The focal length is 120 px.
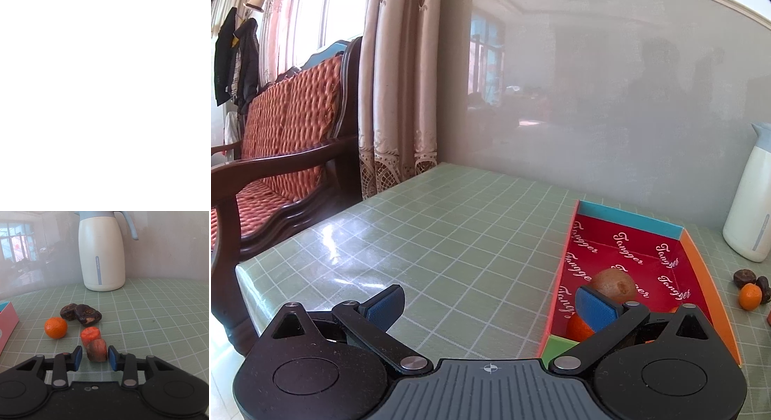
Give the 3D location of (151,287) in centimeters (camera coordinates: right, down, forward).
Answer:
(14.1, -8.5, 33.3)

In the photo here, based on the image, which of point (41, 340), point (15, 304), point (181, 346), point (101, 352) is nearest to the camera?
point (101, 352)

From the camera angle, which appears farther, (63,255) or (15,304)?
(63,255)

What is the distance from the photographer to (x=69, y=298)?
316 mm

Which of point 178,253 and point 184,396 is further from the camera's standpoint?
point 178,253

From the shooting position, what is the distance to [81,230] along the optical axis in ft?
0.831

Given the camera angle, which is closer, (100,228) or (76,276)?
(100,228)

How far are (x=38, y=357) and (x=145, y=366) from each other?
0.082 meters

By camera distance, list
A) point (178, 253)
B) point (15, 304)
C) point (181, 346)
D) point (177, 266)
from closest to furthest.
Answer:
point (181, 346) < point (15, 304) < point (178, 253) < point (177, 266)

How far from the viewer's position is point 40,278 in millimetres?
413

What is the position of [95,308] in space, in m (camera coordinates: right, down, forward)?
(-0.018, -0.015, 0.261)

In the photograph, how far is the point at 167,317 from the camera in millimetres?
217

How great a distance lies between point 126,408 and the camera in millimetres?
39

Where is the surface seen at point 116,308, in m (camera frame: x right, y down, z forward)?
(0.026, -0.016, 0.256)

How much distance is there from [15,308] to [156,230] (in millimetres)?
554

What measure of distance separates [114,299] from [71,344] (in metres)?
0.155

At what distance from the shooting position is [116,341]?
0.181 metres

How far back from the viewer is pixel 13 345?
18.0 centimetres

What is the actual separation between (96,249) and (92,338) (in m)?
0.221

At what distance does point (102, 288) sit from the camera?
1.036ft

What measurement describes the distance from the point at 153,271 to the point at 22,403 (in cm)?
49.1

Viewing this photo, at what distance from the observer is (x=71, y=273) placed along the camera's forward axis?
16.34 inches

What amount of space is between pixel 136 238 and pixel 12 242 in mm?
463
